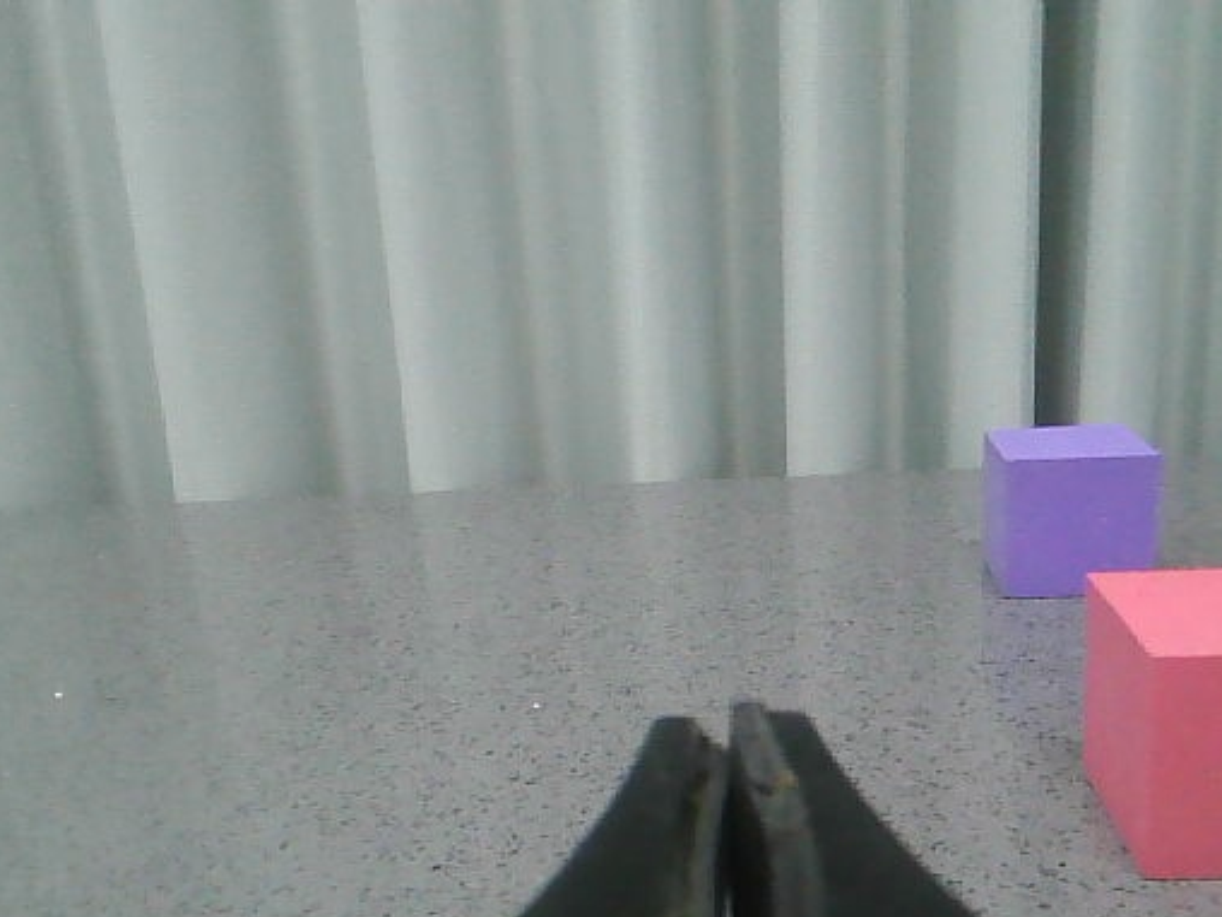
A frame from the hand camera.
Measured across, the purple block comes to 6.8 cm.
Along the camera's viewing axis, the purple block is 47.5 cm out.
